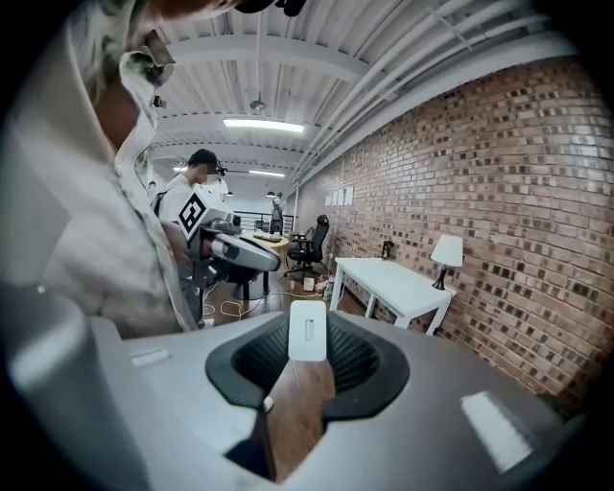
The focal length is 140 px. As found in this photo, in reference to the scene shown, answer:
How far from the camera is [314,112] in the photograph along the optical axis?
2.017 metres

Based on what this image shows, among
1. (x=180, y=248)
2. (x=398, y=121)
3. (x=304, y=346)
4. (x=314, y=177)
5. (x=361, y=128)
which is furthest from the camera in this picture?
(x=314, y=177)

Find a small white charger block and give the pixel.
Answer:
(309, 331)

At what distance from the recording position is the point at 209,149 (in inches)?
133.89

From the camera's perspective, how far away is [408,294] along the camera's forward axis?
2.214 feet

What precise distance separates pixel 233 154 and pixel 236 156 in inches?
4.17

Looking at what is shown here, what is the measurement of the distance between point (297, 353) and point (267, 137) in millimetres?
4187

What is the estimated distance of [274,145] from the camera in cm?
352.5

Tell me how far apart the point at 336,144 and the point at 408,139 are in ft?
6.230

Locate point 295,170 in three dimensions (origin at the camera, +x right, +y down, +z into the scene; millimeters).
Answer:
(-452, -2403, 4467)

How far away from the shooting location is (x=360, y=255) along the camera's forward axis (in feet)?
6.028

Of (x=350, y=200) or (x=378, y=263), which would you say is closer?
(x=378, y=263)

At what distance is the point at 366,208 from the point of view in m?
1.759

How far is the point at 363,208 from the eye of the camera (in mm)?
1816

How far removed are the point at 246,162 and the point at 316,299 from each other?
5.052 meters

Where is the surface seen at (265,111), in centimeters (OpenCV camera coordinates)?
(-79.4, -240.4, 205.2)

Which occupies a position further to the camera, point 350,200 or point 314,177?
point 314,177

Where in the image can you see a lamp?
(444, 253)

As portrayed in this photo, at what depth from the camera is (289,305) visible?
1671 millimetres
